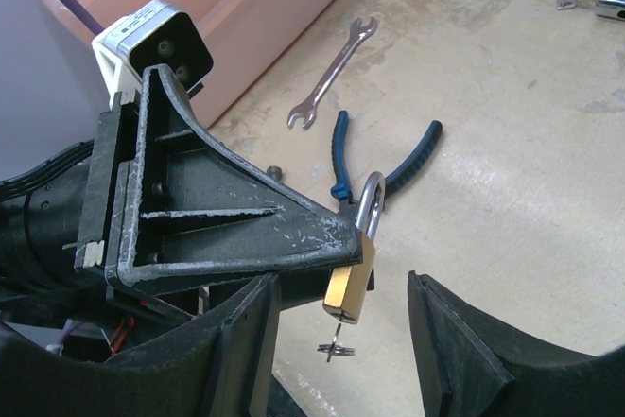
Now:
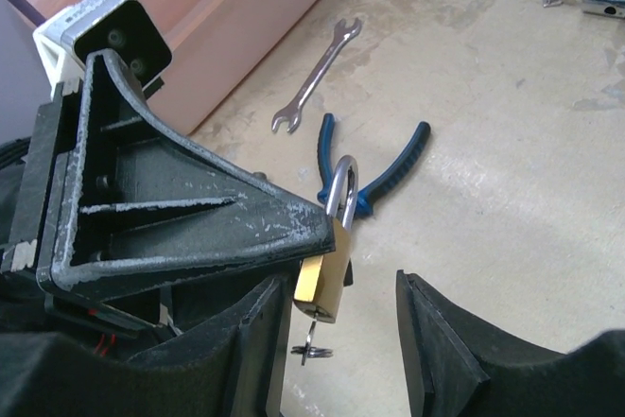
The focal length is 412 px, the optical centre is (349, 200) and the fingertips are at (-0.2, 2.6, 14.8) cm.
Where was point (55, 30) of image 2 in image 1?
[112, 40]
